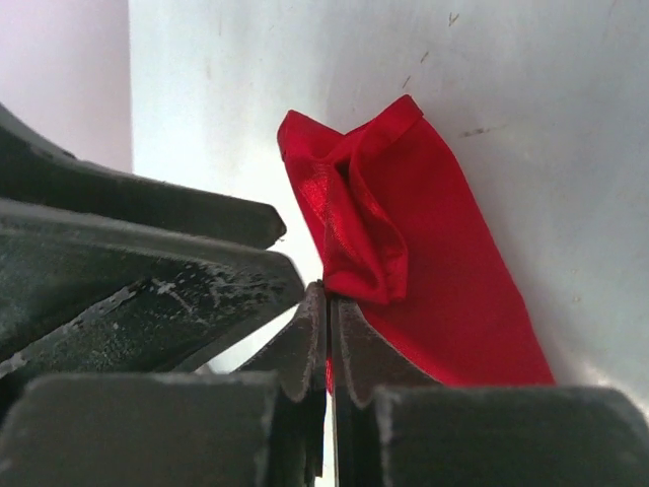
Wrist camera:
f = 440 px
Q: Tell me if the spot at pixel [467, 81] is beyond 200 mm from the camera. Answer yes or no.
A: No.
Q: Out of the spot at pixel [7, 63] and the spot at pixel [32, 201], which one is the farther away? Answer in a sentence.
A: Comparing the spot at pixel [32, 201] and the spot at pixel [7, 63], the more distant object is the spot at pixel [7, 63].
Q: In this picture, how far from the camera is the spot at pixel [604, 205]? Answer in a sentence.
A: In camera coordinates, the spot at pixel [604, 205] has a depth of 115 mm.
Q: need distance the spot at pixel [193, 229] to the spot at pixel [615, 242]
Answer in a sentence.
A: The segment joining the spot at pixel [193, 229] and the spot at pixel [615, 242] has a length of 134 mm.
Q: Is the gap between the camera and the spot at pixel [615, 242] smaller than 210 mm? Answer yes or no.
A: Yes.
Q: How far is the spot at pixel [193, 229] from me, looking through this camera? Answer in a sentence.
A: The distance from the camera to the spot at pixel [193, 229] is 160 mm.
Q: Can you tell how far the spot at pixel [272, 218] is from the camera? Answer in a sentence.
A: From the lens, the spot at pixel [272, 218] is about 166 mm away.
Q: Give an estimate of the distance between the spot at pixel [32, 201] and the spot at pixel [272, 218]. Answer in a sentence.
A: The actual distance between the spot at pixel [32, 201] and the spot at pixel [272, 218] is close to 81 mm.
